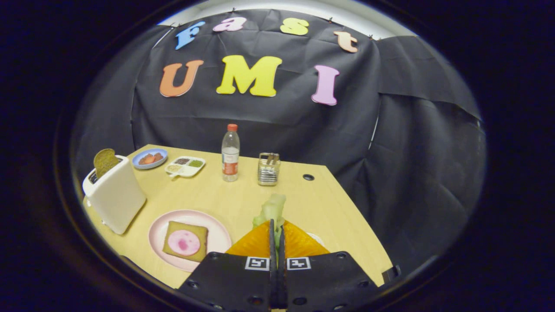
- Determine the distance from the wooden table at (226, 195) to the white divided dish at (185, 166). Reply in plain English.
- They're about 25.8 cm apart.
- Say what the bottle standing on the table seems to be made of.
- It seems to be made of clear plastic.
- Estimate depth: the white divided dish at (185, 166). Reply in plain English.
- 49.9 cm.
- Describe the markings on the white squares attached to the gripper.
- Black-and-white fiducial marker patterns
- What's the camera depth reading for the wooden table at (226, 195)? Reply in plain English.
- That's 43.0 cm.
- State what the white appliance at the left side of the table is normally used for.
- It is normally used for toasting slices of bread.
